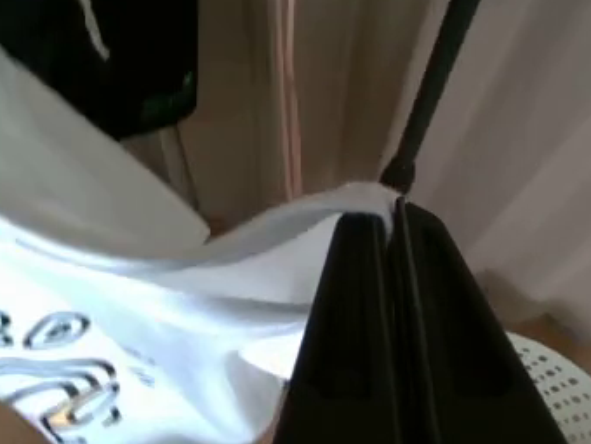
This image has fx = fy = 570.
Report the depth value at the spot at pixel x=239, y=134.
About 43.4 in
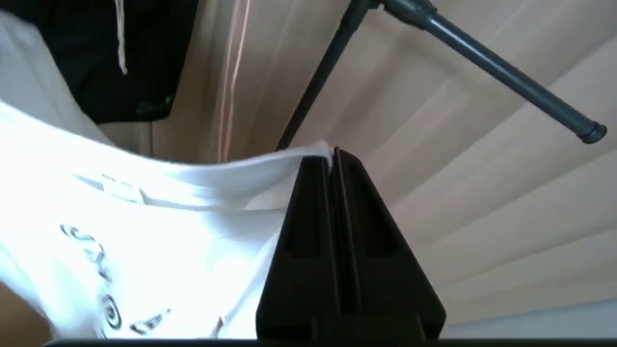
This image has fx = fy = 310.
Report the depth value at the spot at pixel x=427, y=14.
About 12.6 in
